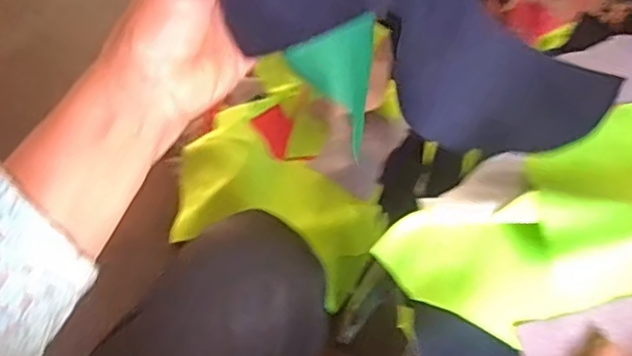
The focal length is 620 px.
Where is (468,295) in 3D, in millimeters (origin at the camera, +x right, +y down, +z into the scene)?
(106, 81, 428)

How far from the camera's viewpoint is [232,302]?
0.449m

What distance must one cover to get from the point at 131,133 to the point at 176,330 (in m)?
0.173

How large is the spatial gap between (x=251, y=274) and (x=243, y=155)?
43.8 centimetres

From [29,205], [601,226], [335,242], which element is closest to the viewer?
[29,205]

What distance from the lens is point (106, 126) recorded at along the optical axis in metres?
0.318

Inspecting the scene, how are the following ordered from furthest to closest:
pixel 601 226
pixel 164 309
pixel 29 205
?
pixel 164 309 > pixel 601 226 > pixel 29 205

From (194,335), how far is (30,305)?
0.476ft

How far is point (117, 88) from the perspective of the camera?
0.312 metres

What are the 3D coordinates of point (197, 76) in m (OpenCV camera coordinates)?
(-0.062, -0.053, 0.325)

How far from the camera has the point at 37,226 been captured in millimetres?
308

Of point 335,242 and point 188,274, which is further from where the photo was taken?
point 335,242

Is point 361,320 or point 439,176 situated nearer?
point 439,176

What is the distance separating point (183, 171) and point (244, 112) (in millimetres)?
131

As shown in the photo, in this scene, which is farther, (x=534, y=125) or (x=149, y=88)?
(x=534, y=125)

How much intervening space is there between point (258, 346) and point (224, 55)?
22.0cm

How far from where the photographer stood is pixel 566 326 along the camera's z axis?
40.6 centimetres

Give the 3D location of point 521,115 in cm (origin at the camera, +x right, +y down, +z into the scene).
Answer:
(15.6, -4.7, 47.2)

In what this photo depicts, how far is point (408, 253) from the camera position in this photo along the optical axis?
0.457m

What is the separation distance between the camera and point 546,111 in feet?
1.547

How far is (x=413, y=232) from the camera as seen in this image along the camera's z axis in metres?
0.456

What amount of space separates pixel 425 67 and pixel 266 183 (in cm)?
45.3

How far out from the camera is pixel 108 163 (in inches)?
12.73
